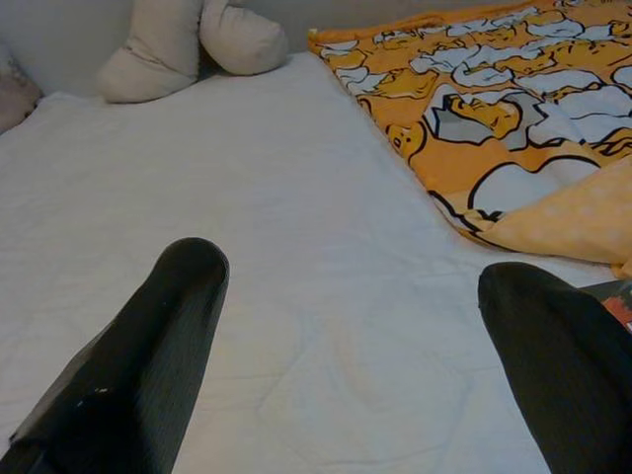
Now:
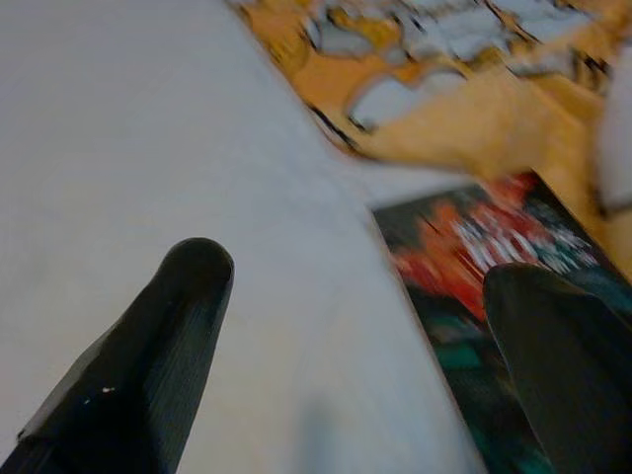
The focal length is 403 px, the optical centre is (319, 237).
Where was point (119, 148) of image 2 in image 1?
[258, 226]
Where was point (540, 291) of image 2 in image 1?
on the gripper
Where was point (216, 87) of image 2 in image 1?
[341, 170]
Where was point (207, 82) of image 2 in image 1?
[333, 166]
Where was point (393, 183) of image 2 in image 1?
hidden
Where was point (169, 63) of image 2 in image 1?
[299, 148]
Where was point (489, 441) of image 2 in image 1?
out of view
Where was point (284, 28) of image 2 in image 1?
[403, 115]
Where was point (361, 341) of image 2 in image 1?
[492, 440]
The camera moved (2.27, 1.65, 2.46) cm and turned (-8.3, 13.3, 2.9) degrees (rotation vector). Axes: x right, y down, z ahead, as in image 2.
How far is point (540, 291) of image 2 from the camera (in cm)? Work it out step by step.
In image 1: it moves with the camera, so can't triangulate
Depth by eye ≈ 8.1 cm
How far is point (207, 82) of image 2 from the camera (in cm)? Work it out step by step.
In image 1: (333, 166)
Lens distortion: small
Corrected for the turn = (333, 166) rotated by (8.3, -13.3, -2.9) degrees = (232, 103)
Shift in x = 232 − 207 = 25 px
Pixels from centre = 232 − 319 = -87 px
Depth = (focal length × move right − pixels from centre × move ahead) ÷ shift = (403 × 2.27 − (-87) × 2.46) ÷ 25 = (914.81 − (-214.02)) ÷ 25 = 1128.83 ÷ 25 = 45.2 cm
